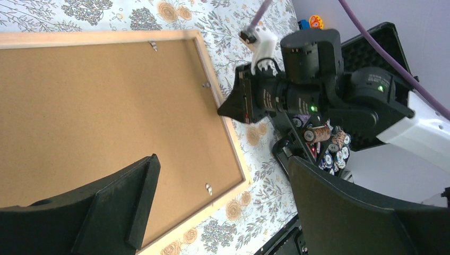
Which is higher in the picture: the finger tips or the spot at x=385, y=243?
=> The finger tips
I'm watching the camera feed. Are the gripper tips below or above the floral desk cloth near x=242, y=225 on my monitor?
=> Above
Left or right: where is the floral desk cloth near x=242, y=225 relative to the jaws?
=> Right
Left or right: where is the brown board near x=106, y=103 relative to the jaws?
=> Left
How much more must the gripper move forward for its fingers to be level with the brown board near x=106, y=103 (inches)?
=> Around 6.6 in
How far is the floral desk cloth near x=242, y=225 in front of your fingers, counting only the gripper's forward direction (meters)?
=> Around 0.071 m
